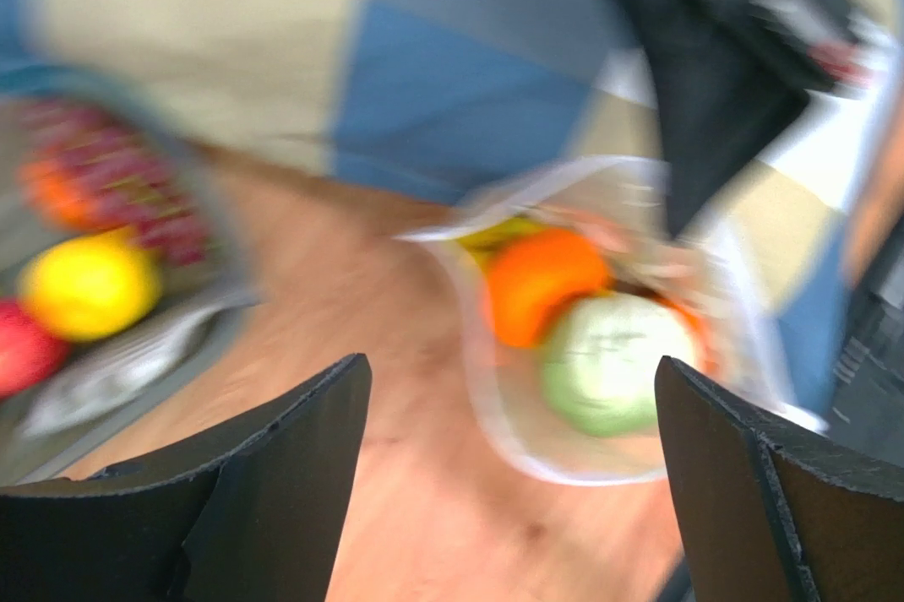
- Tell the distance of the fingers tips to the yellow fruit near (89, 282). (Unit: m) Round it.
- I'd put it at 0.37 meters.
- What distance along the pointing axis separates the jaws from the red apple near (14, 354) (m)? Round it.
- About 0.12 meters.
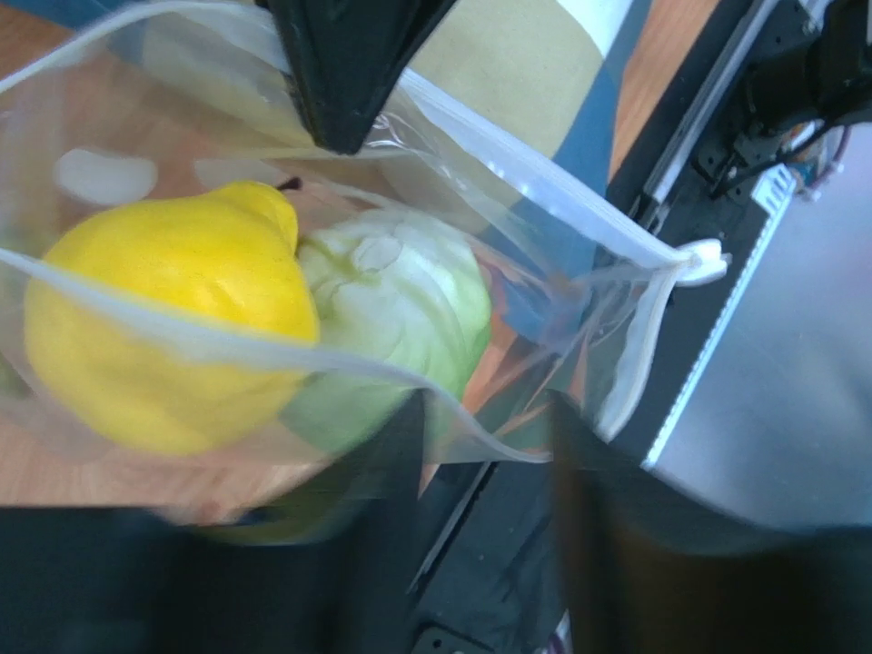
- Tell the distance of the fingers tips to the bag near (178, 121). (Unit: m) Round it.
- I'd put it at 0.28 meters.
